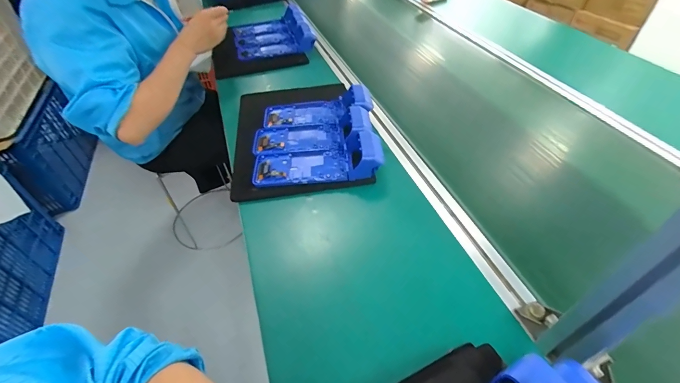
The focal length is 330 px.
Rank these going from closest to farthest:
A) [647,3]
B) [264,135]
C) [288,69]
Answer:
[264,135], [288,69], [647,3]

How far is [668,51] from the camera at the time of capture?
1.356 meters

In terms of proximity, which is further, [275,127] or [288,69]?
[288,69]

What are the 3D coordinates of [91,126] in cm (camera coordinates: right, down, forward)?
(-55.0, -14.4, 72.9)

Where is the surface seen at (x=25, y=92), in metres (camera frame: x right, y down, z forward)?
(-1.544, -0.487, 1.615)

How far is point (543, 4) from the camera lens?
1773 millimetres

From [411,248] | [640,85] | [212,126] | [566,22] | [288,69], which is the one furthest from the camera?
[566,22]

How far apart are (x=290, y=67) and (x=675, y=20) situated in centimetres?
154.0

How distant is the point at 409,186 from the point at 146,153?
0.901 metres

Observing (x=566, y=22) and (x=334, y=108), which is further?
(x=566, y=22)

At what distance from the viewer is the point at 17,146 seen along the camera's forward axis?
144.4 cm

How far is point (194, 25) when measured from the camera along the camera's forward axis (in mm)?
740

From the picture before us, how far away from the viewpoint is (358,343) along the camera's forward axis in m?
0.520

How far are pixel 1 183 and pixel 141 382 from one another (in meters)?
1.346

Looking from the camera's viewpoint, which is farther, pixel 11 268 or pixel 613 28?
pixel 613 28

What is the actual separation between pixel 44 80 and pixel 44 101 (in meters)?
0.108

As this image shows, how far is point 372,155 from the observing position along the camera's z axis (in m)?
0.537

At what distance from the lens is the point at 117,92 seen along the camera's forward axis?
2.274ft

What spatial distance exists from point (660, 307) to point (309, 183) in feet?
1.464

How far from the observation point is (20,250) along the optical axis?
1245 mm

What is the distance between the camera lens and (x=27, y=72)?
5.921 feet

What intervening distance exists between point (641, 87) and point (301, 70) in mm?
1688

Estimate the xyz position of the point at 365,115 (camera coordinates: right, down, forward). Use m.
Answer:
(0.050, -0.149, 0.644)
